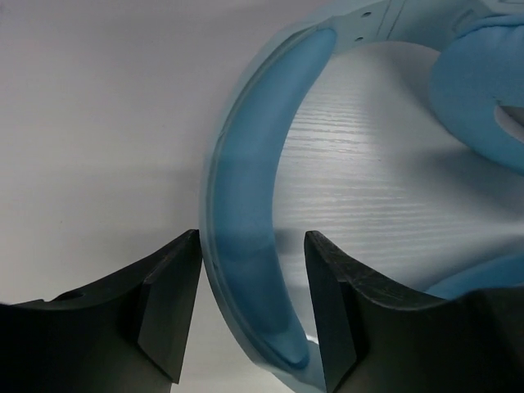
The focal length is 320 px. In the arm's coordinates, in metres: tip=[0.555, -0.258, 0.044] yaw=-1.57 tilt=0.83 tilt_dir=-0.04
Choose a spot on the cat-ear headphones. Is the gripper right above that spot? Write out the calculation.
Cat-ear headphones: pixel (477, 74)
Going straight down, the gripper lands at: (251, 235)
Offset right in the image ≈ 0.079 m
Offset up in the image ≈ 0.062 m
Image right, in the arm's axes = (cos(yaw), sin(yaw)) = (cos(-1.57), sin(-1.57)) = (0.001, -1.000)
Image up, in the arm's axes = (-sin(yaw), cos(yaw)) = (1.000, 0.001)
Move = offset right × image right + offset up × image up = 0.079 × (0.001, -1.000) + 0.062 × (1.000, 0.001) = (0.062, -0.079) m
Target = tip + move = (0.555, -0.258) + (0.062, -0.079) = (0.617, -0.337) m
Distance to move = √(0.062² + (-0.079)²) = 0.100 m
Lined up (within 0.02 m)? 0.100 ≥ 0.02, so no
